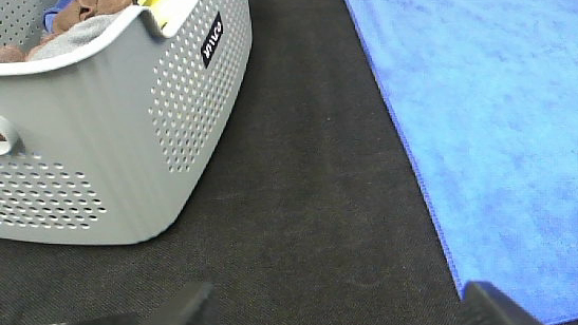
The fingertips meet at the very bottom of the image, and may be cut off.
**Question:** If we only count the gripper's forward direction, how far is the grey basket seen at [128, 132] from the fingertips (inches)? Format: JSON
**Answer:** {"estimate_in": 9.4}

**Question:** How far do the fingertips need to slide left or right to match up with the grey basket seen at [128, 132] (inches)? Format: JSON Positive means right.
**Answer:** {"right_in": -5.3}

